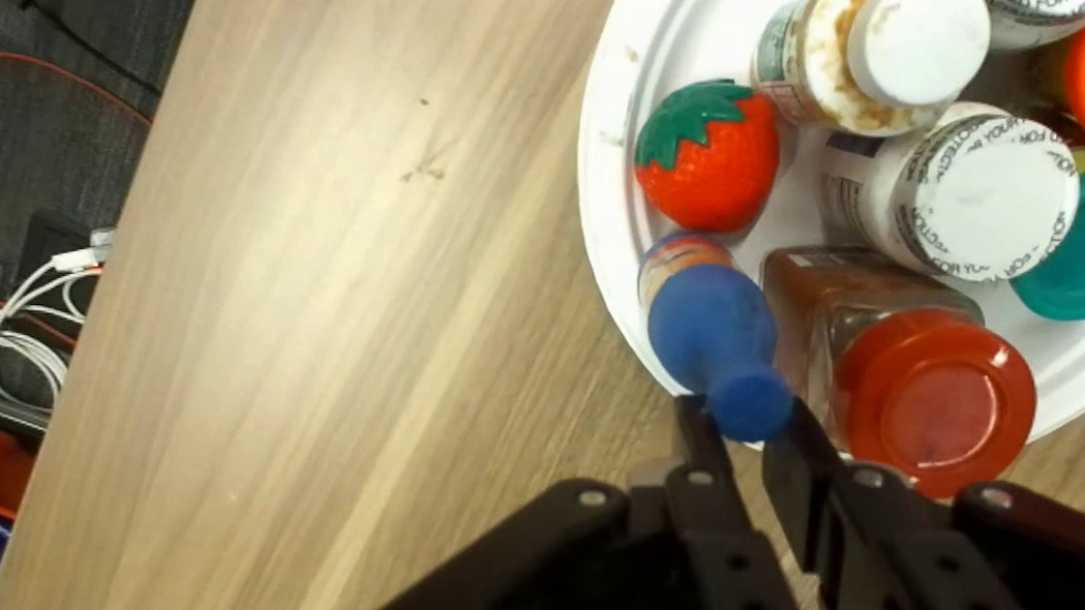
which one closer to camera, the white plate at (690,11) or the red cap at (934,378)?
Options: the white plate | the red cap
the red cap
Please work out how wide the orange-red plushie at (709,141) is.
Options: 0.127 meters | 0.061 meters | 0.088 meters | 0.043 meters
0.043 meters
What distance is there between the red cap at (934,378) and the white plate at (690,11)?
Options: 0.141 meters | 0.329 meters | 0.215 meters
0.141 meters
